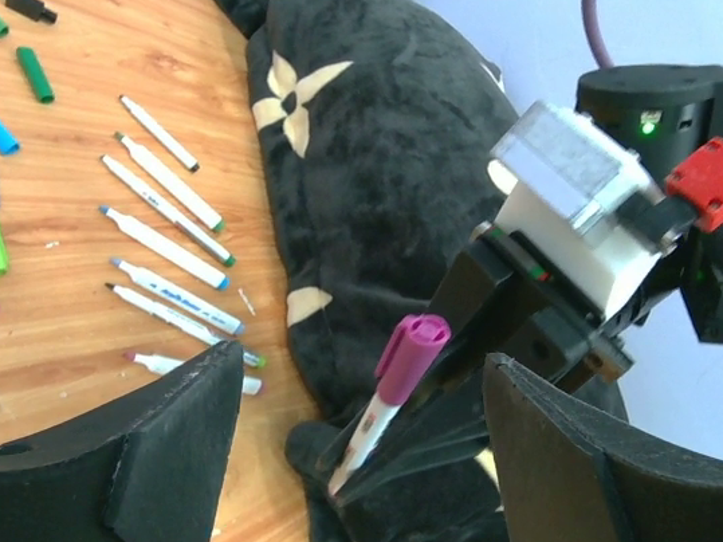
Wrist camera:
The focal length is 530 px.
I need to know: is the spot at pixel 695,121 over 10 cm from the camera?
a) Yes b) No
a) Yes
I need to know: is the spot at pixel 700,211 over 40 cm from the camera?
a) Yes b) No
b) No
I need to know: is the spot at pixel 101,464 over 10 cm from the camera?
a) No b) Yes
a) No
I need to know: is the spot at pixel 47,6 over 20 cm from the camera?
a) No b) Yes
b) Yes
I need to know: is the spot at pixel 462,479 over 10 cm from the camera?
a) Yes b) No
a) Yes
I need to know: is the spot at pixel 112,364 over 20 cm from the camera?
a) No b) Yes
b) Yes
